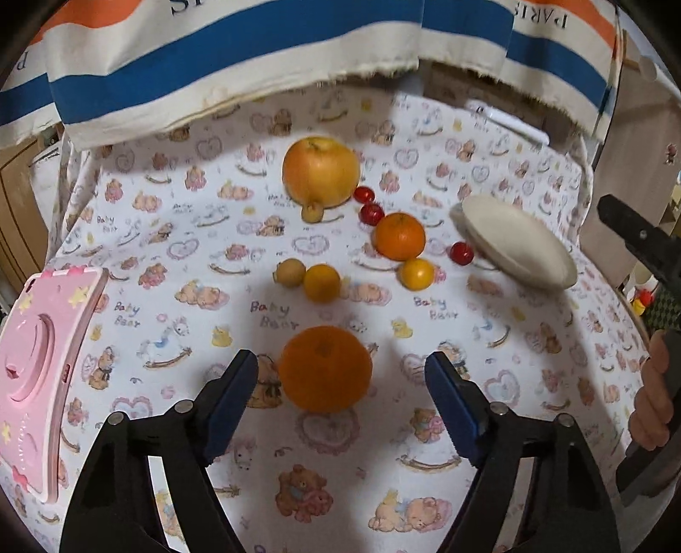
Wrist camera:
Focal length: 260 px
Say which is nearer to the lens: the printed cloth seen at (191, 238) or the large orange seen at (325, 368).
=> The large orange
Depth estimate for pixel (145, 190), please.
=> Approx. 26.7cm
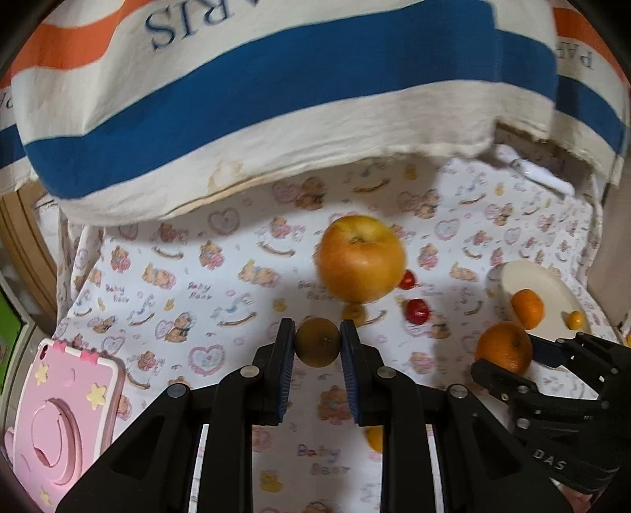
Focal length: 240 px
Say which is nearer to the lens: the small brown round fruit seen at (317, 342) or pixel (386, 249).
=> The small brown round fruit seen at (317, 342)
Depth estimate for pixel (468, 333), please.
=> Approx. 21.3cm
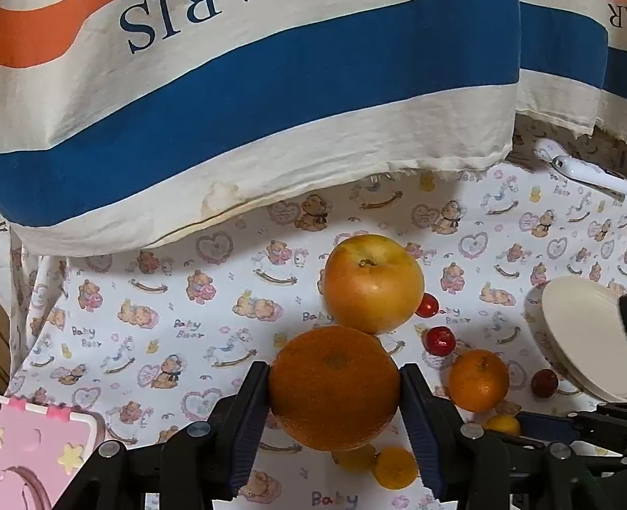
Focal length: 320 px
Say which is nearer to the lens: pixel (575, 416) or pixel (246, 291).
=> Pixel (575, 416)
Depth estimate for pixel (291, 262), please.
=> Approx. 30.6cm
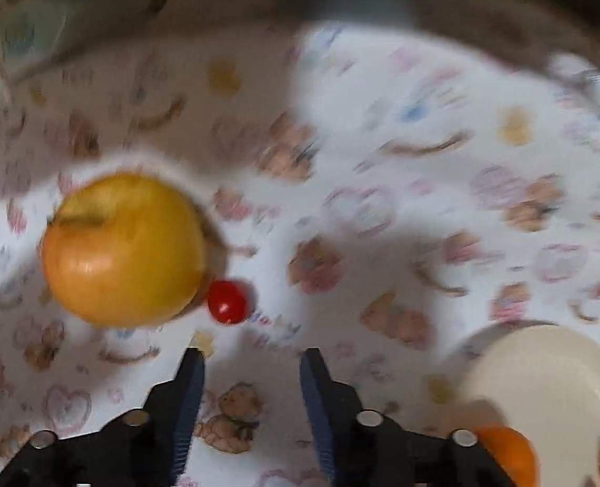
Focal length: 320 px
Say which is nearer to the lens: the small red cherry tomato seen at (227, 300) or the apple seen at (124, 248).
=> The apple
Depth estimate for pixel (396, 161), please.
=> Approx. 14.4cm
